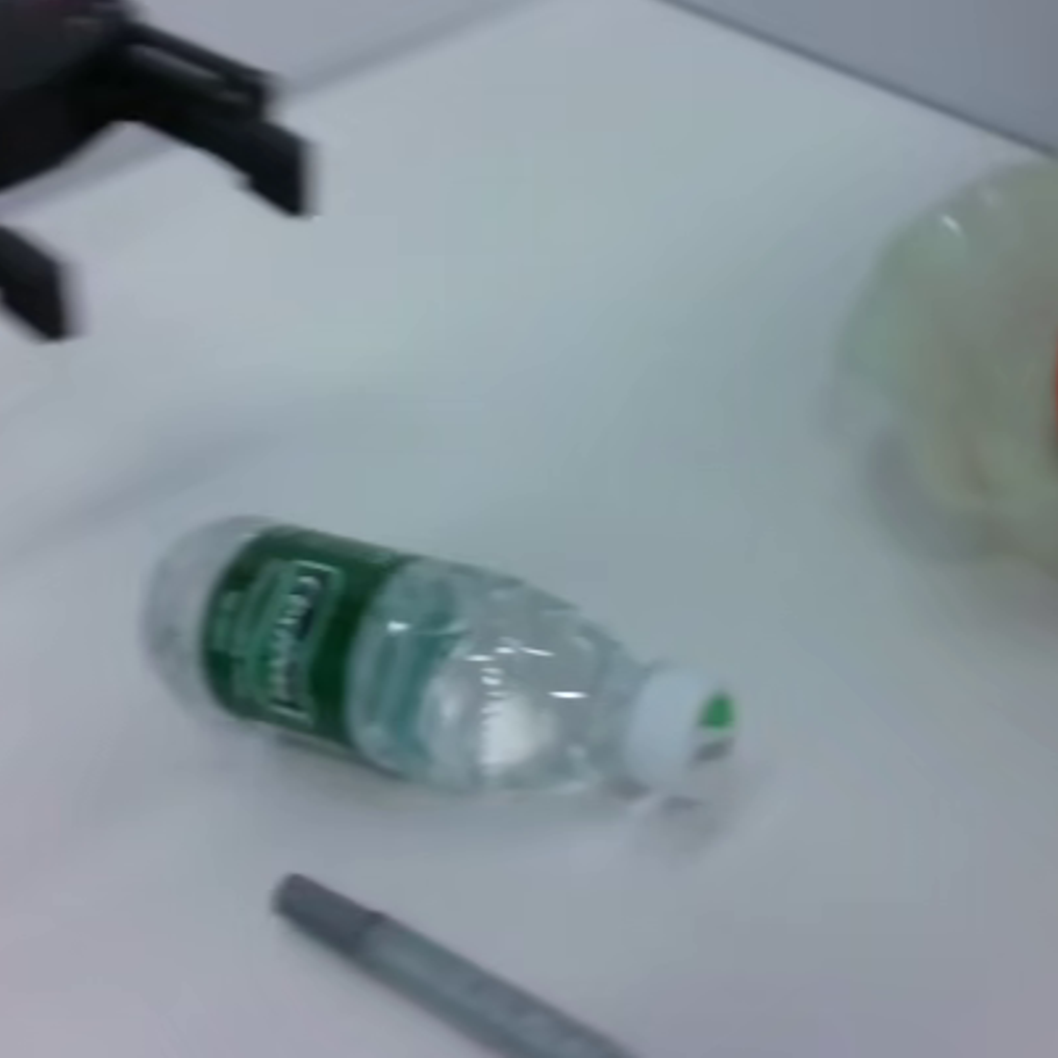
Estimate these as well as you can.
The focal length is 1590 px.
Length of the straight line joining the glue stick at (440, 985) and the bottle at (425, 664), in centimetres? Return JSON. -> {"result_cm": 8.2}
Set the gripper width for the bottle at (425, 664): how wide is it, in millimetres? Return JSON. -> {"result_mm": 61}
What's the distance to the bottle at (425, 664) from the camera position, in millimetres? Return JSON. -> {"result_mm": 425}
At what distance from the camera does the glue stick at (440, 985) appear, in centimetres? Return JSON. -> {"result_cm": 38.7}
